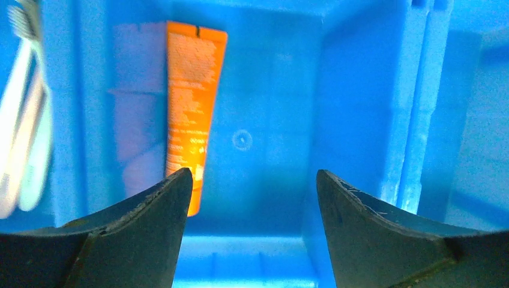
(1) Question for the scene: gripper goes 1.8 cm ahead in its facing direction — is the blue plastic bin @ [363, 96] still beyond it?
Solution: yes
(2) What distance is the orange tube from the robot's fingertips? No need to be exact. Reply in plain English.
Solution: 12 cm.
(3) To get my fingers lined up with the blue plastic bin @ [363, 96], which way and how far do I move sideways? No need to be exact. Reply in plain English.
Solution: 7 cm right or so.
